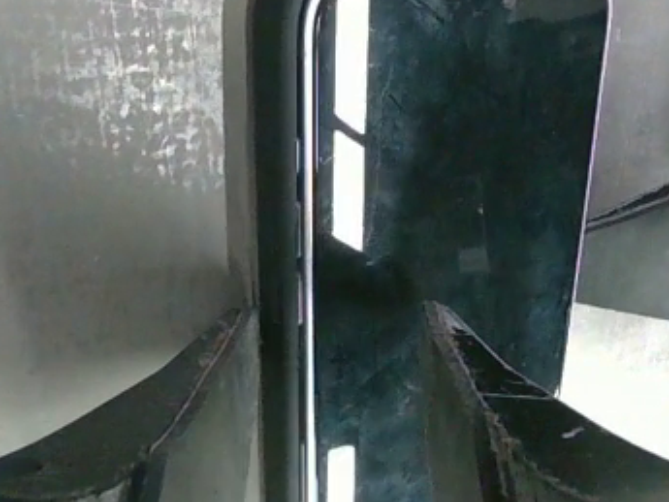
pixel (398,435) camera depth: 17 cm
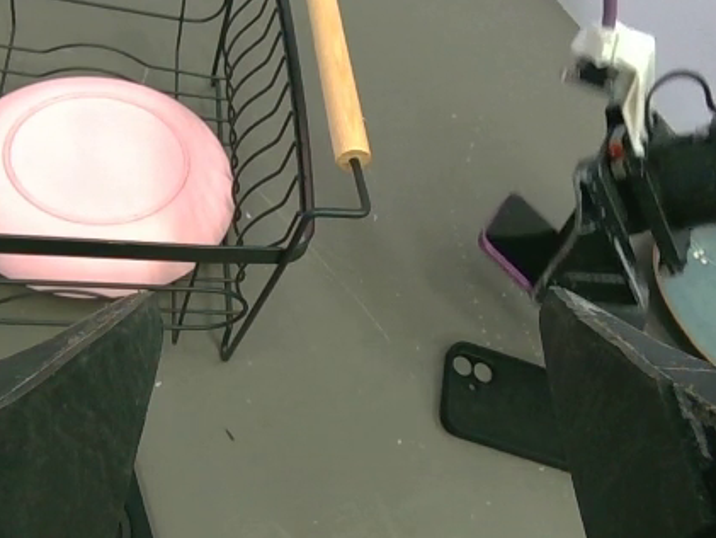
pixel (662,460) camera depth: 9 cm
